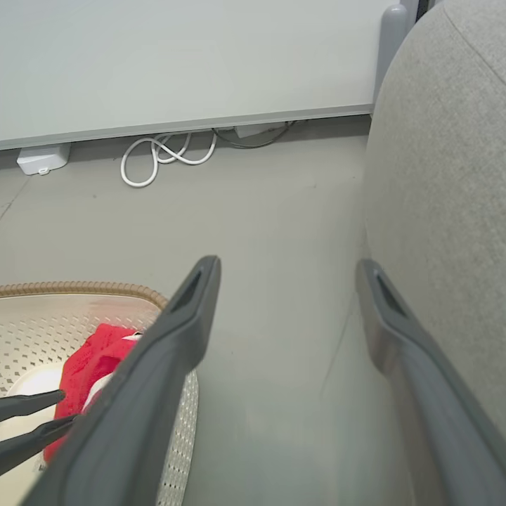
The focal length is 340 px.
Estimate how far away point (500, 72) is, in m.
0.18
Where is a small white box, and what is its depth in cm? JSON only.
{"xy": [44, 159], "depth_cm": 70.2}
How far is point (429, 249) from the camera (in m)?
0.20
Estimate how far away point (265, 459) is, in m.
0.36
